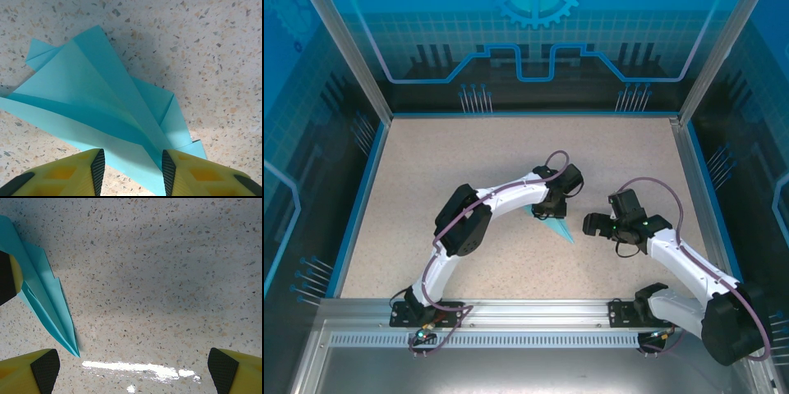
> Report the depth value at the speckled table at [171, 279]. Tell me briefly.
Depth: 149 mm.
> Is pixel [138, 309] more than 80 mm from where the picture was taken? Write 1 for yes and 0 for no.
1
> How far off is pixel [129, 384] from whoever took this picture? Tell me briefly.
The depth is 163 mm.
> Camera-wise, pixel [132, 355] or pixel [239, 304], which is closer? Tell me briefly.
Looks like pixel [239, 304].
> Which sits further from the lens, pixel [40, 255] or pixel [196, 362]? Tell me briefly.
It's pixel [40, 255].
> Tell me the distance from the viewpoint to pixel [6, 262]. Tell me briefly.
Depth: 135 mm.
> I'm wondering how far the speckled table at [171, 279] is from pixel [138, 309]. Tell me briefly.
Somewhere around 43 mm.
